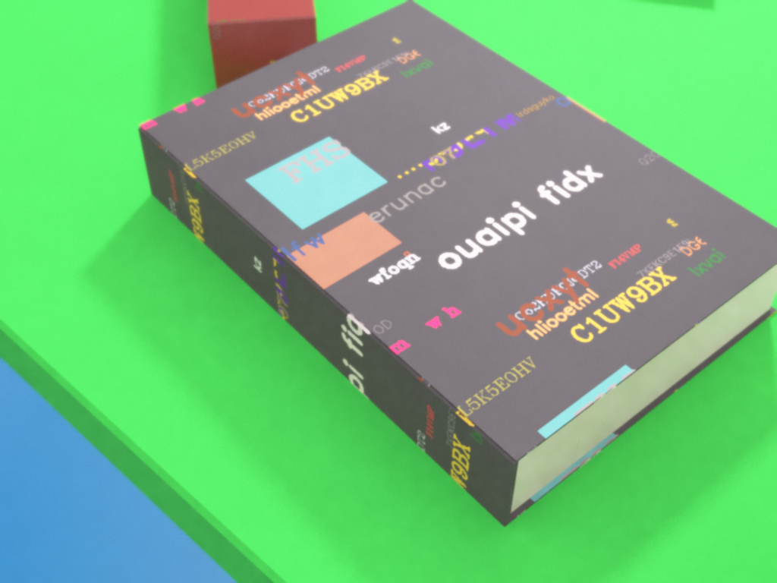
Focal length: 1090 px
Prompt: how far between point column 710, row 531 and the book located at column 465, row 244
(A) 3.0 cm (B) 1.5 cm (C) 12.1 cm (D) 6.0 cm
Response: C

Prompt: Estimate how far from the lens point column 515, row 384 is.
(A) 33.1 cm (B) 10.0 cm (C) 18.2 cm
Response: A

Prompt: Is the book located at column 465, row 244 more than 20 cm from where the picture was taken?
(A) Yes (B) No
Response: A

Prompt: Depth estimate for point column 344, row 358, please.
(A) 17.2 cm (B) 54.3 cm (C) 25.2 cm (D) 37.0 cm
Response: D

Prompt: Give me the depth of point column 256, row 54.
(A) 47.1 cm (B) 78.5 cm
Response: A

